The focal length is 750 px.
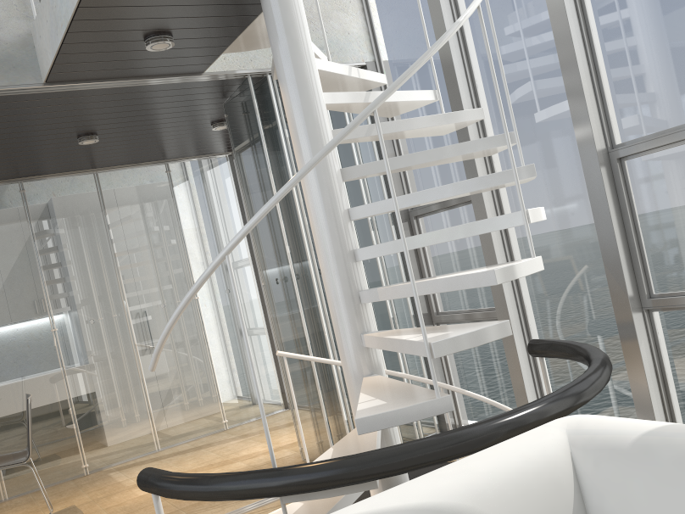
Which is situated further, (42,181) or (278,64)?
(42,181)

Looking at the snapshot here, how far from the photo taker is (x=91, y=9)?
11.1 feet

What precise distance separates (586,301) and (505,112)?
1.19 meters

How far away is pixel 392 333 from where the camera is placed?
328 cm

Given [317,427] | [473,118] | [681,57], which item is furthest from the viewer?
[317,427]

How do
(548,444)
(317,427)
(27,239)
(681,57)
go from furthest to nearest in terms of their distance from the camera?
(27,239)
(317,427)
(681,57)
(548,444)

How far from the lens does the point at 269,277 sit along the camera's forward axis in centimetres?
536

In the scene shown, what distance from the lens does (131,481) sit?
20.0 feet

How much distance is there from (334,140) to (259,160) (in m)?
2.44

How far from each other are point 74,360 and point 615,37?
5258 mm

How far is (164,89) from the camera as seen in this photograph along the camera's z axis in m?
4.91

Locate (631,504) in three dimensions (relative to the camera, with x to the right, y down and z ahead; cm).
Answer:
(78, 67, 200)

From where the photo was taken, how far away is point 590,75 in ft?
12.3

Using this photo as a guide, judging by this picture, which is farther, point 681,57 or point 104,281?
point 104,281

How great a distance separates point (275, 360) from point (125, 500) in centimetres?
253

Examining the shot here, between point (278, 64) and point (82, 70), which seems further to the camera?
point (82, 70)

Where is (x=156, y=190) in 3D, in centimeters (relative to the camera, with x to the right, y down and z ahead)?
(-179, -64, 731)

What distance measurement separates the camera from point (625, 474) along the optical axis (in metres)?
2.03

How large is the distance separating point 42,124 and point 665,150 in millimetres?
3892

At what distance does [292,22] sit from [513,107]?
4.76ft

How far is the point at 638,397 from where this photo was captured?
378 centimetres

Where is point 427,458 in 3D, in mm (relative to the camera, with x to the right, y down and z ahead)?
(288, 681, 2527)

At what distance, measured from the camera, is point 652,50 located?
3483 millimetres
